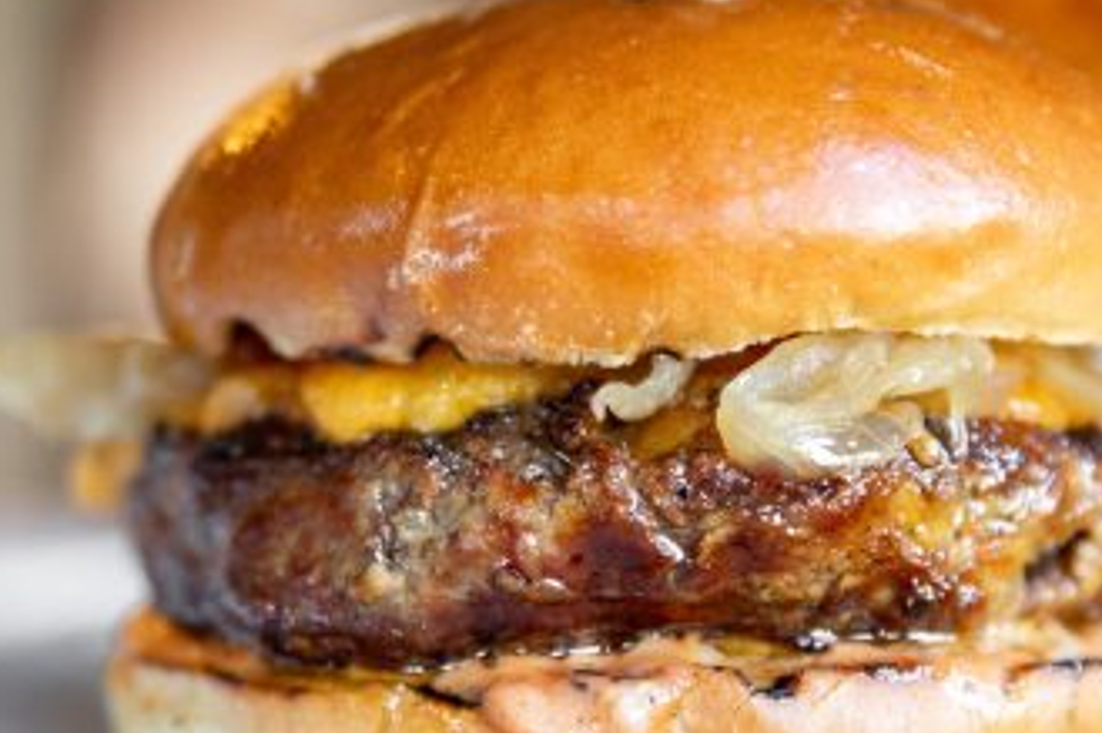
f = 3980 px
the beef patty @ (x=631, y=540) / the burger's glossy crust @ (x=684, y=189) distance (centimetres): 3.6
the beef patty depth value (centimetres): 39.5
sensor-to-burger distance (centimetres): 39.5
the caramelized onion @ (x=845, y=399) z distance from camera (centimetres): 39.2
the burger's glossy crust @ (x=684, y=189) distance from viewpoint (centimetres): 38.5
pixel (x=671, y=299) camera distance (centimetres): 38.4
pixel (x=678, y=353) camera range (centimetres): 39.4
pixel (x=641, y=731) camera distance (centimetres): 38.9
